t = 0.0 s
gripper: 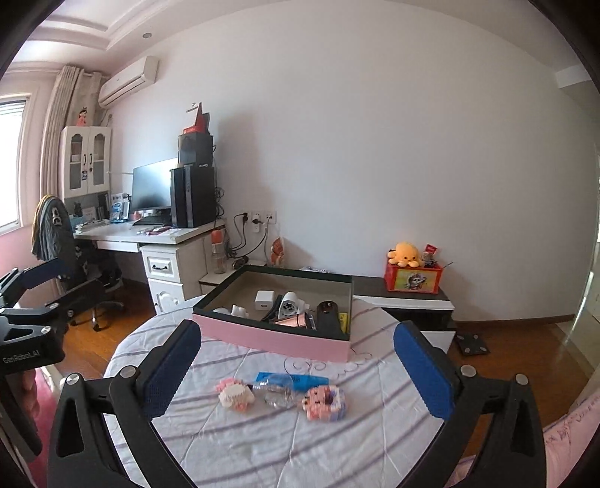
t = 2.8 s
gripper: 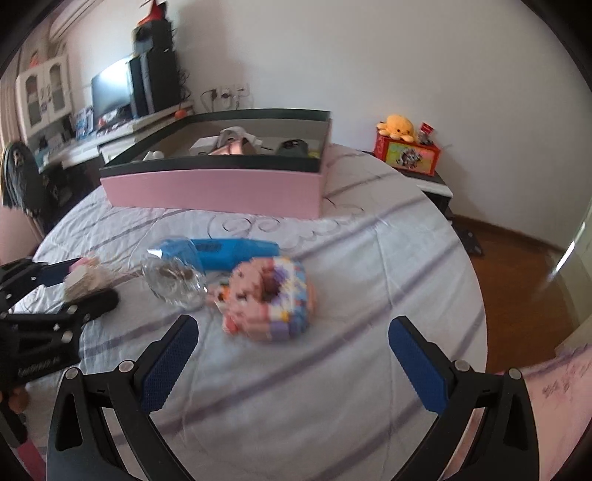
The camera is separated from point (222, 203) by 20.7 centimeters.
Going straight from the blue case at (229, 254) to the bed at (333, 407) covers 11.5 centimeters.
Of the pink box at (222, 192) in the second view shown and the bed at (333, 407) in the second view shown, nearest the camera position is the bed.
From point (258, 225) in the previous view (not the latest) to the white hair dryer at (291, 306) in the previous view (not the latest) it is 111.6 centimeters.
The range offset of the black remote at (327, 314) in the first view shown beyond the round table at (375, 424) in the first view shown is 21.3 centimeters.
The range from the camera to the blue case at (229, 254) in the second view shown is 15.2 centimeters.
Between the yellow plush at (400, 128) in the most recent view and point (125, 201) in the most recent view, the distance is 111.6 centimeters.
